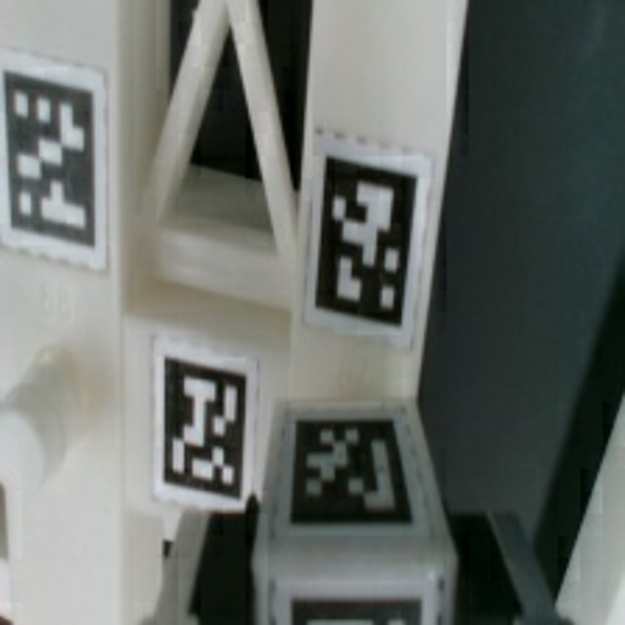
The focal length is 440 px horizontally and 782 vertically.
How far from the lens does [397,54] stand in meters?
0.093

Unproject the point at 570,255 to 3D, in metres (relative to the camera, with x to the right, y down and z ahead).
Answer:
(0.113, -0.013, 0.197)

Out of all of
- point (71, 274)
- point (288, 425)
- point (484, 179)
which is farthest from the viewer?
point (484, 179)

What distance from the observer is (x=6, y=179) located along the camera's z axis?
0.103 meters

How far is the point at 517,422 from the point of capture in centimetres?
21.4

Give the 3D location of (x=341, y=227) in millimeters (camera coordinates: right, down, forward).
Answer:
(6, -10, 100)

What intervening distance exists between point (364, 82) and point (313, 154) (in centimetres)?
1.4

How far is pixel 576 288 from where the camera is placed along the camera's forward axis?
0.654 ft

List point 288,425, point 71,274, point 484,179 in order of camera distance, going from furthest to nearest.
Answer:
point 484,179 > point 71,274 > point 288,425

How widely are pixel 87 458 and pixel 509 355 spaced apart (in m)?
0.177

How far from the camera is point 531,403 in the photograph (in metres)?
0.212

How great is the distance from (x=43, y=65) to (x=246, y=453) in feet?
0.224

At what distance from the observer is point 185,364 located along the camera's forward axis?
10.9cm

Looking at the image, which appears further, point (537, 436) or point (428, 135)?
point (537, 436)

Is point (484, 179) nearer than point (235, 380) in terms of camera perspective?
No

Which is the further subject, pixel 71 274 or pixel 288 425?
pixel 71 274

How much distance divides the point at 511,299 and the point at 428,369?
4.1 centimetres

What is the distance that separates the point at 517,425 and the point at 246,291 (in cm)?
15.8

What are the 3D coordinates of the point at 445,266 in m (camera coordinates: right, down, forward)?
(0.058, -0.011, 0.201)

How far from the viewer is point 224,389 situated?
11.0 cm

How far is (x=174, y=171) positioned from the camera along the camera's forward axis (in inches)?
4.43

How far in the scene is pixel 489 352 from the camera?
0.682 feet

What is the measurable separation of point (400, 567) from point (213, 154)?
0.501ft
